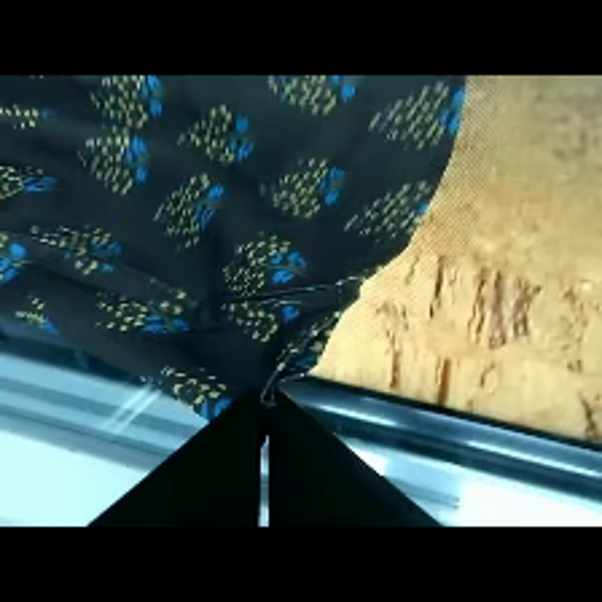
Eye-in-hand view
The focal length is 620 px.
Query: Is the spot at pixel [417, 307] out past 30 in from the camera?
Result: nope
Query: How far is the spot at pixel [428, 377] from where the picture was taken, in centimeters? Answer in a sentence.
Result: From the lens, the spot at pixel [428, 377] is about 29 cm away.
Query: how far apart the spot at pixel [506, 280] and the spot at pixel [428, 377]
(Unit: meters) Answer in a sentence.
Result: The spot at pixel [506, 280] and the spot at pixel [428, 377] are 0.06 m apart.
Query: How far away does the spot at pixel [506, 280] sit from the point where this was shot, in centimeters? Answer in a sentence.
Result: In camera coordinates, the spot at pixel [506, 280] has a depth of 27 cm.
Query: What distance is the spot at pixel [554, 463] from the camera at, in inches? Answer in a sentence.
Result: From the viewpoint of this photo, the spot at pixel [554, 463] is 11 in away.
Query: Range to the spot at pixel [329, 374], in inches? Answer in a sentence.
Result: The spot at pixel [329, 374] appears at a camera distance of 12 in.
